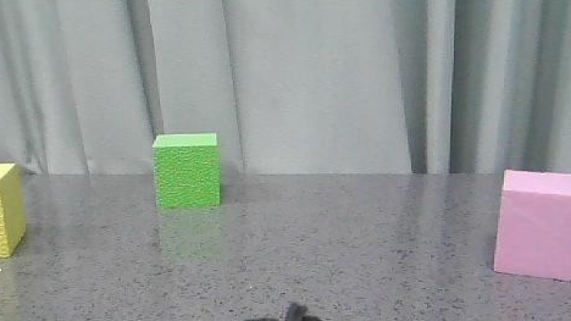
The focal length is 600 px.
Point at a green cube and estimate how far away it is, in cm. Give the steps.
Location: (186, 156)
Opposite edges: (155, 171), (219, 169)
Apparent size = sqrt((219 - 155)**2 + (171 - 169)**2) = 64 px
Actual size ~ 6.0 cm
Distance from the camera = focal length * actual size / apparent size = 600 * 6.0 / 64 = 56.2 cm
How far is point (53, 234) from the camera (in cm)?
51.3
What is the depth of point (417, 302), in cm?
37.8
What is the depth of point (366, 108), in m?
0.68
